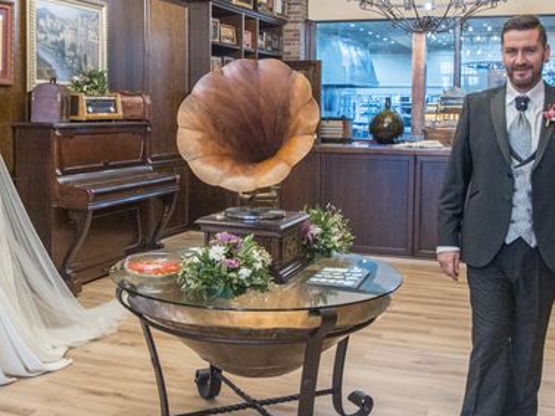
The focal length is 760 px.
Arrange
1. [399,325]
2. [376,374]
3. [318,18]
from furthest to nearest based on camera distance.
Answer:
[318,18], [399,325], [376,374]

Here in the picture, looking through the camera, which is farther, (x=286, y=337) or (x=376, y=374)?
(x=376, y=374)

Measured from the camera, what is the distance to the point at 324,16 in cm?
936

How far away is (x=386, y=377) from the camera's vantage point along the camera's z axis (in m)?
3.55

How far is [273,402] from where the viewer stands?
9.26 feet

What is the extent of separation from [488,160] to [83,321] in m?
2.53

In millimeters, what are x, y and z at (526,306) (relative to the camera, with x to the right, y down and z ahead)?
(793, 313, 2491)

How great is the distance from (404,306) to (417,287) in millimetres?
576

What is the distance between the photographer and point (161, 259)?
2.78 metres

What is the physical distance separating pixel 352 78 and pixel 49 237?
18.7 ft

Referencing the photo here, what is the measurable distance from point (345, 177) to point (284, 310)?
418 cm

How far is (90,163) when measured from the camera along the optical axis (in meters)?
5.23

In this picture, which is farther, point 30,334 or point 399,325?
point 399,325

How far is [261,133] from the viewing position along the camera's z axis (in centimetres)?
270

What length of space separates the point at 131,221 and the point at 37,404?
295cm

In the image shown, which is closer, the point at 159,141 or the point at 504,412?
the point at 504,412

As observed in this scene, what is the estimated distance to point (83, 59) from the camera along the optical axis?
571cm

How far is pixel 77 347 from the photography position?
3859mm

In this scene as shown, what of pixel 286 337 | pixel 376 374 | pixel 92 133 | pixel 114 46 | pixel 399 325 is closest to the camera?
pixel 286 337

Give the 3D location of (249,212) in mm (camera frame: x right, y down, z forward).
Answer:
(-99, 15, 2651)

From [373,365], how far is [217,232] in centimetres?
150

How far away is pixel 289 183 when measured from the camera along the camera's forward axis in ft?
21.8

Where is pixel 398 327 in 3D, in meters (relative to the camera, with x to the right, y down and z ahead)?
(0.68, 0.67, 4.39)
